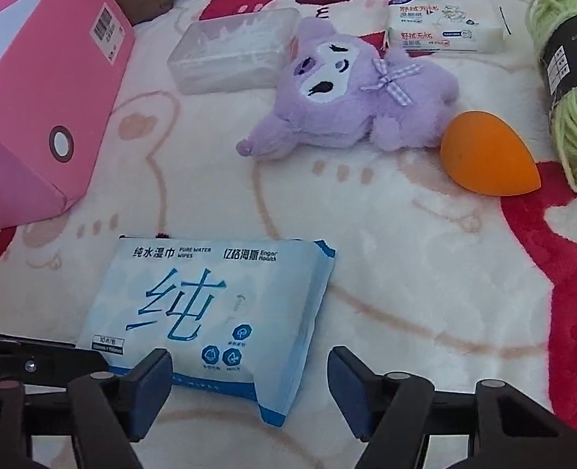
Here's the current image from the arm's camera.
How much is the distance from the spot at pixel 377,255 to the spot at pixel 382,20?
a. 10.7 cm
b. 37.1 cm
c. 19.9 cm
c.
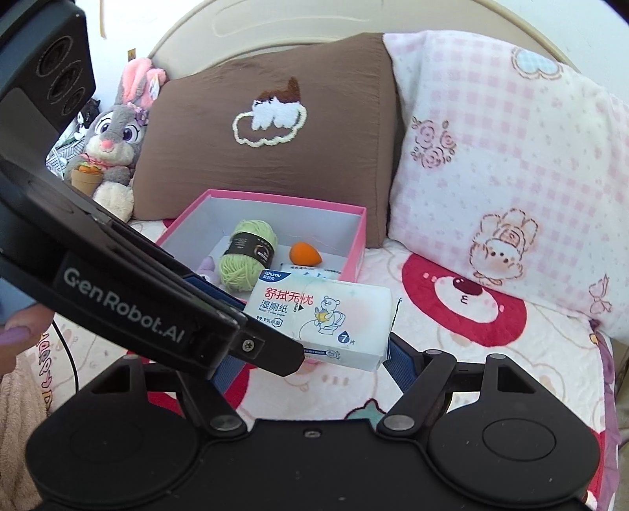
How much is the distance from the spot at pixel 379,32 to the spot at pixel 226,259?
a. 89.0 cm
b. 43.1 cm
b.
